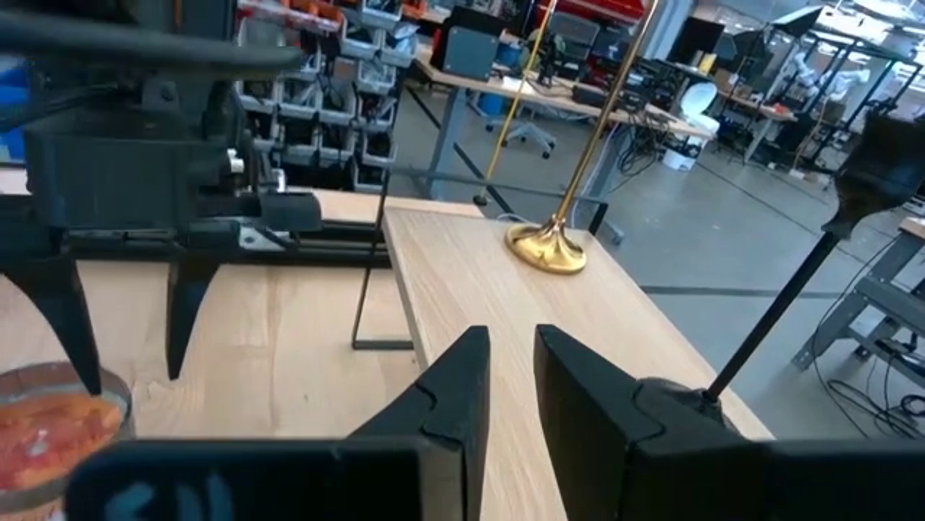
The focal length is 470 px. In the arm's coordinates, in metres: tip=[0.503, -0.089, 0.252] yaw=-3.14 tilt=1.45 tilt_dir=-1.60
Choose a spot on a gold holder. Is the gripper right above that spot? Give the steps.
Gold holder: at (538, 243)
Where the gripper would land: below the image
Error right in the image ~ 0.068 m
Error up in the image ~ 0.242 m
Image right, in the arm's axes = (cos(yaw), sin(yaw)) = (cos(-3.14), sin(-3.14)) = (-1.000, -0.002)
Image up, in the arm's axes = (-sin(yaw), cos(yaw)) = (0.002, -1.000)
Move = error right * image right + error up * image up = 0.068 * (-1.000, -0.002) + 0.242 * (0.002, -1.000) = (-0.068, -0.242) m
New position = tip + move = (0.503, -0.089) + (-0.068, -0.242) = (0.435, -0.331) m
Length of the move = sqrt((-0.068)**2 + (-0.242)**2) = 0.251 m
Lined up (within 0.02 m)? 0.251 >= 0.02, so no
